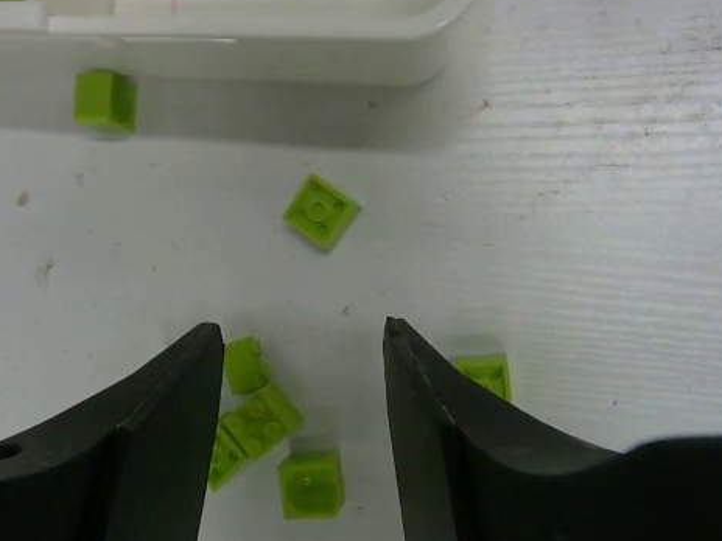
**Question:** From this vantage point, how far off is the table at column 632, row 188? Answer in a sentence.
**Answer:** Looking through the camera, the table at column 632, row 188 is about 17.0 cm away.

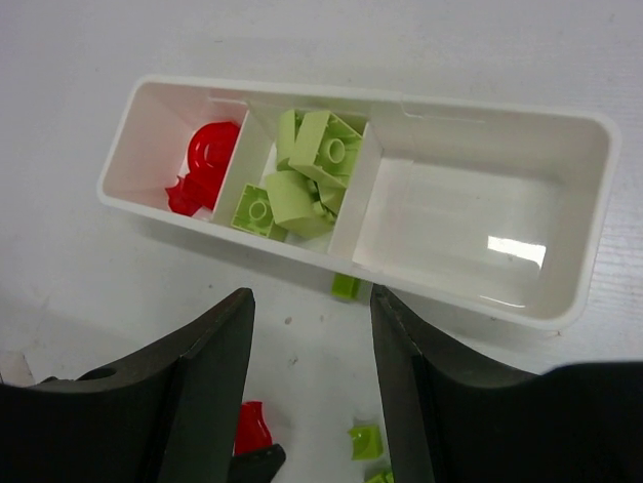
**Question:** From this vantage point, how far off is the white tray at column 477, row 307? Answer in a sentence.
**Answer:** Looking through the camera, the white tray at column 477, row 307 is about 17.5 cm away.

